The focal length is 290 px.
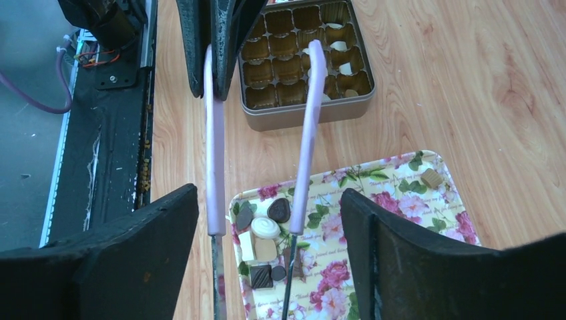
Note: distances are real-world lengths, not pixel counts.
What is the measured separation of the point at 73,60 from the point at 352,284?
0.572 metres

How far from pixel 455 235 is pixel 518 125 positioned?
0.644ft

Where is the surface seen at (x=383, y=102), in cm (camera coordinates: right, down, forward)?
(15.7, -8.5, 43.5)

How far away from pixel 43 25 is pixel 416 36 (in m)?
0.666

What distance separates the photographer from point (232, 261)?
0.372 m

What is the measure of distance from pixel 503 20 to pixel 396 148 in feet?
0.993

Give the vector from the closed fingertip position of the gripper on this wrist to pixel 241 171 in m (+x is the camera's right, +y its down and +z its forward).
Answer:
(-0.050, 0.001, 0.263)

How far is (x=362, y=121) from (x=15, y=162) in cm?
53.3

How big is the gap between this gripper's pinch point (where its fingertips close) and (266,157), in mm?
268

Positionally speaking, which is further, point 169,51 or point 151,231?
point 169,51

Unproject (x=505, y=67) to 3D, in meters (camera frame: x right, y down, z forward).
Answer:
(0.352, -0.142, 0.442)

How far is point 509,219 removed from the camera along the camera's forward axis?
0.368 metres

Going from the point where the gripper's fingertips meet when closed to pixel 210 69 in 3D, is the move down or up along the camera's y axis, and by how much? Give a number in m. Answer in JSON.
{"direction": "up", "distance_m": 0.061}

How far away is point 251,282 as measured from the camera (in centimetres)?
35.7

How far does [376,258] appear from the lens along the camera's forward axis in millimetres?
92

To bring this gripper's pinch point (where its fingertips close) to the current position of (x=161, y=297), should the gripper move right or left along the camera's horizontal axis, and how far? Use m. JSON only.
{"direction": "left", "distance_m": 0.037}

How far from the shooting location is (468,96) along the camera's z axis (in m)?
0.429

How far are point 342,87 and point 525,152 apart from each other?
0.271 metres

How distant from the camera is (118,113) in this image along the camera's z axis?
453 mm

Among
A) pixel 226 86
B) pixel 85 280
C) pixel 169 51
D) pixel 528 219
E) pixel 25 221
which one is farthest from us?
pixel 169 51

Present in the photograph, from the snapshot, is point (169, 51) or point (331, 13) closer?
point (331, 13)

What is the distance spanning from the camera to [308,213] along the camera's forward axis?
38.2cm

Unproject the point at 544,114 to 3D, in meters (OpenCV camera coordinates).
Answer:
(0.385, -0.064, 0.413)

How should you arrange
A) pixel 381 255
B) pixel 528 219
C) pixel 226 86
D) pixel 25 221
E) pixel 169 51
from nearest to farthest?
pixel 381 255, pixel 226 86, pixel 528 219, pixel 25 221, pixel 169 51

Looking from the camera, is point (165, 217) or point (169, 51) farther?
point (169, 51)

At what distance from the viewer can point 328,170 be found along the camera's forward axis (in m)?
0.405

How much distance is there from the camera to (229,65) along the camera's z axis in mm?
142
